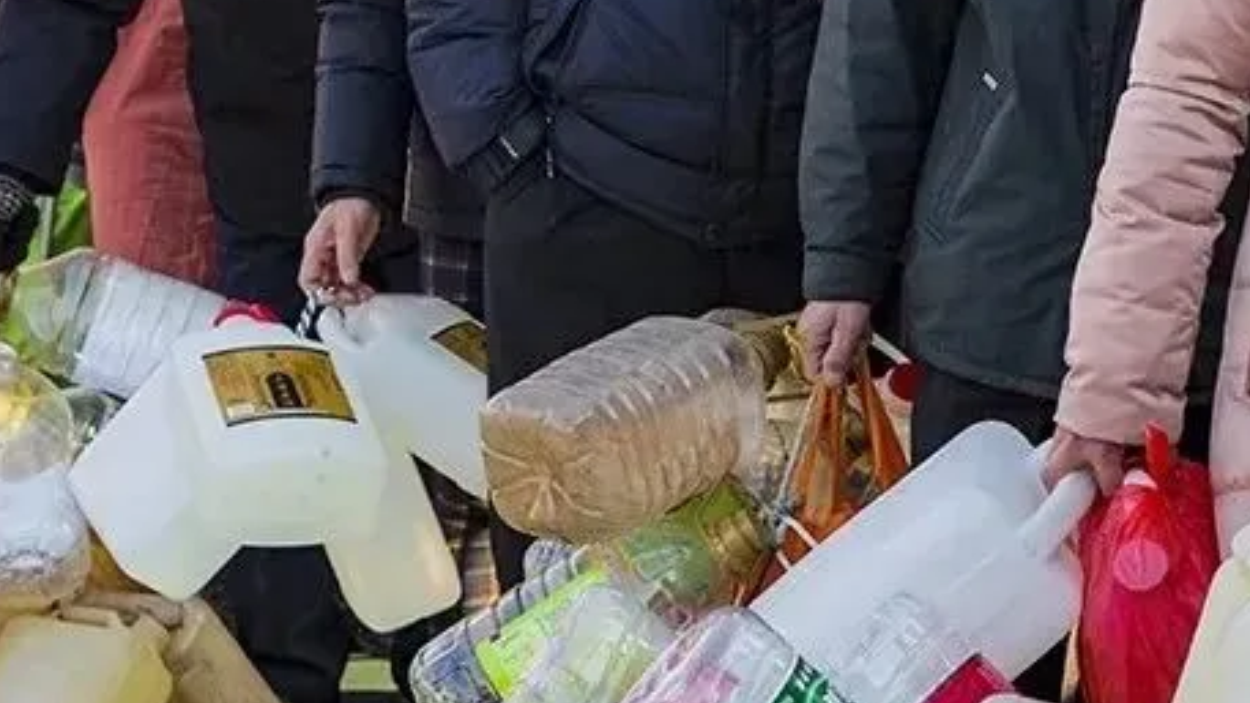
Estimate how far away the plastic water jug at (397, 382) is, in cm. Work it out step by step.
Endpoints: (371, 295), (482, 501)
Real size ~ 32.6 cm
Apparent size = sqrt((482 - 371)**2 + (501 - 295)**2) = 234 px
Focal length ~ 3650 px
Depth = focal length * real size / apparent size = 3650 * 32.6 / 234 = 508.5 cm
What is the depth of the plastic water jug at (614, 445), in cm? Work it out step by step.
Endpoints: (487, 491), (783, 348)
Real size ~ 37.6 cm
Apparent size = sqrt((783 - 487)**2 + (491 - 348)**2) = 329 px
Depth = focal length * real size / apparent size = 3650 * 37.6 / 329 = 417.1 cm
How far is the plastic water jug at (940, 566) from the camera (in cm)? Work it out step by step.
Endpoints: (751, 608), (1079, 608)
Real size ~ 32.5 cm
Apparent size = 1079 - 751 = 328 px
Depth = focal length * real size / apparent size = 3650 * 32.5 / 328 = 361.7 cm
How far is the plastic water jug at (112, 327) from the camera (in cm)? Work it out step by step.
Endpoints: (25, 267), (204, 329)
Real size ~ 28.6 cm
Apparent size = sqrt((204 - 25)**2 + (329 - 267)**2) = 189 px
Depth = focal length * real size / apparent size = 3650 * 28.6 / 189 = 552.3 cm
